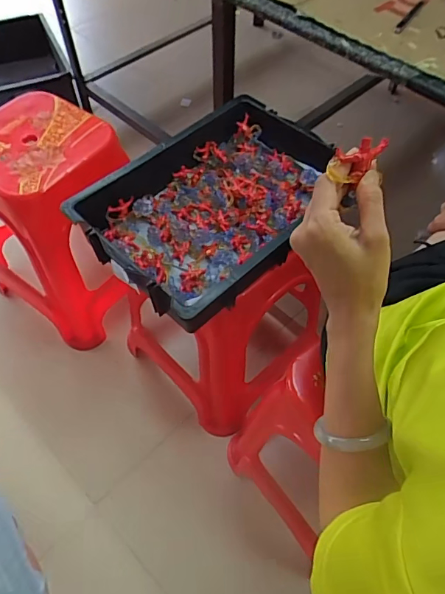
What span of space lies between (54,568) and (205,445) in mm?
427

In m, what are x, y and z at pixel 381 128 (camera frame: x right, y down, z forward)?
(0.662, -0.700, 1.880)

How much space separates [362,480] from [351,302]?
14.6cm

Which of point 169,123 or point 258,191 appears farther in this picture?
point 169,123

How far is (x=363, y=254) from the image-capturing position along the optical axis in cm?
34.2

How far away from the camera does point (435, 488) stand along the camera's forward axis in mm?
202

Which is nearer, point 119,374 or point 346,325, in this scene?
point 346,325

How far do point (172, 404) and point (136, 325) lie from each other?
0.800 feet

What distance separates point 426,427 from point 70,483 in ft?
3.37

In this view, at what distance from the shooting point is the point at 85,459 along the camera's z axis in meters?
1.11

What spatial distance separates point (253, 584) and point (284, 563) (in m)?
0.09

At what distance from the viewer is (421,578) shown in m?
0.17

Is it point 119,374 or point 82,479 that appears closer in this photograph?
point 82,479

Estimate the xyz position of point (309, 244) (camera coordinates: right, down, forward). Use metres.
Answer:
(0.067, -0.040, 0.346)

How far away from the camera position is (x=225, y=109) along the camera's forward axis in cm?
89.7

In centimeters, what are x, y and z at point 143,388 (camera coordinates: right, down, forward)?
(-21.4, 24.6, 120.8)

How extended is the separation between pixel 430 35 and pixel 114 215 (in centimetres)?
61.9

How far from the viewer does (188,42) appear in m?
2.03

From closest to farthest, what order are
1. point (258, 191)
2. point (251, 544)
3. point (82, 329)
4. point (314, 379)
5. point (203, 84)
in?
point (314, 379) < point (258, 191) < point (251, 544) < point (82, 329) < point (203, 84)

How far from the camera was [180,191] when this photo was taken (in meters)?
0.87

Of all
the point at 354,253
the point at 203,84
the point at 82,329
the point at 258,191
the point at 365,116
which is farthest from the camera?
the point at 203,84

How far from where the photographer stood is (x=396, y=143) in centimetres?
192.8

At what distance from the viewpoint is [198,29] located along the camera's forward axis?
80.65 inches
